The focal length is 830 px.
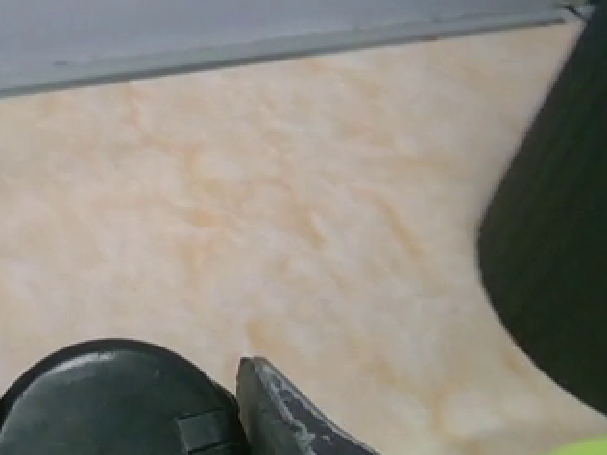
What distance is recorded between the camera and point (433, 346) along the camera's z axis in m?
0.439

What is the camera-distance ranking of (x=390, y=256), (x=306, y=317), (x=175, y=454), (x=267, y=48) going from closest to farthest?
(x=175, y=454)
(x=306, y=317)
(x=390, y=256)
(x=267, y=48)

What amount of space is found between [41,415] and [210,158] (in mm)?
373

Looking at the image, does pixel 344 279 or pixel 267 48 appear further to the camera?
pixel 267 48

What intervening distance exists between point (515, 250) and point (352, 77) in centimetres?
17.7

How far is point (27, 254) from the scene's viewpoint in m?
0.407

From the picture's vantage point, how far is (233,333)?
16.19 inches

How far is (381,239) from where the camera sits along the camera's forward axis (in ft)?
1.568

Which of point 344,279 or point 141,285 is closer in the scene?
point 141,285

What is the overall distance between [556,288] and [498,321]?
0.048m

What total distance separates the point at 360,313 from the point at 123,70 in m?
0.264

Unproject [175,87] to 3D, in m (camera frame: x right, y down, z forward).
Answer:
(-0.081, -0.087, 0.515)

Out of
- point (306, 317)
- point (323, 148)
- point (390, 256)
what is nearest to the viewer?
point (306, 317)

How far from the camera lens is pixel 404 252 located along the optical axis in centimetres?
47.5

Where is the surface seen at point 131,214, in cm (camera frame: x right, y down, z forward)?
(-9.3, -0.7, 44.2)

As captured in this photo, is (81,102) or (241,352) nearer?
(241,352)

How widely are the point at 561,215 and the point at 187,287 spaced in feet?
0.586

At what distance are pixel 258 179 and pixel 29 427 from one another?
372 millimetres

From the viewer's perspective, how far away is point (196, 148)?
485mm

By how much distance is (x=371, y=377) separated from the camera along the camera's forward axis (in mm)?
417

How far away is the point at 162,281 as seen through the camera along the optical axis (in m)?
0.419

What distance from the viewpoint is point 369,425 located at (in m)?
0.399

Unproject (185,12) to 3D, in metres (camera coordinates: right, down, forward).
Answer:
(-0.086, -0.153, 0.594)
